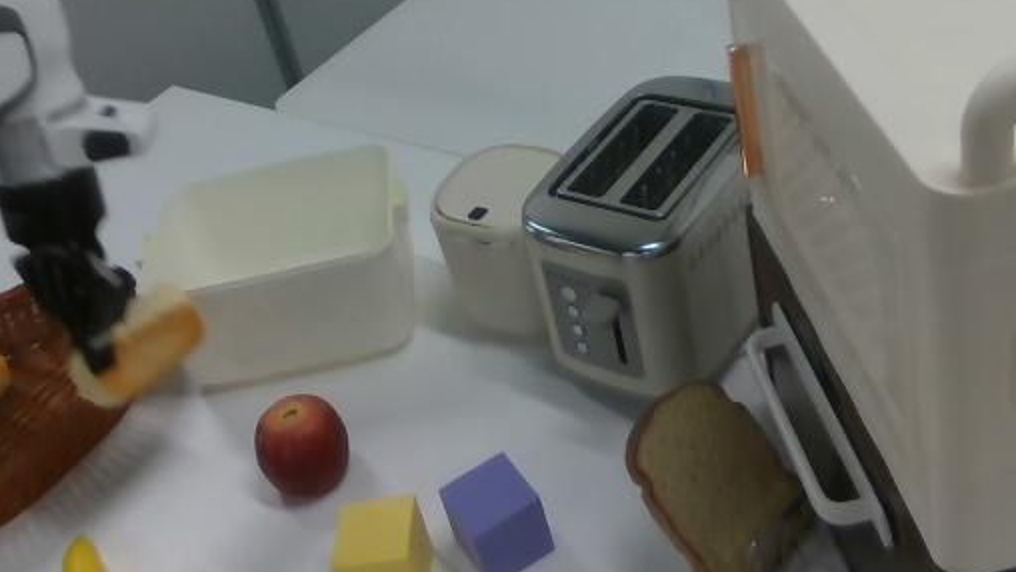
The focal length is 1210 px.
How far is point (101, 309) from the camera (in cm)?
92.2
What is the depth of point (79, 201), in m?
0.911
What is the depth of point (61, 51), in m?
0.884
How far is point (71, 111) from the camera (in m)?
0.890
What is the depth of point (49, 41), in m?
0.868
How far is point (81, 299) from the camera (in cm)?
95.3
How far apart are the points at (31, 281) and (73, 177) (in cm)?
12.2
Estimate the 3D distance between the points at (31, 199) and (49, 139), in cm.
5.1
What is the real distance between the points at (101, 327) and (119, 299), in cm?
2.7
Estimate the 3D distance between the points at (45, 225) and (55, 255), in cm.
4.5
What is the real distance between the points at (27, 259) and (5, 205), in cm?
9.4
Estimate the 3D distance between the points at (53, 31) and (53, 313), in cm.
24.3
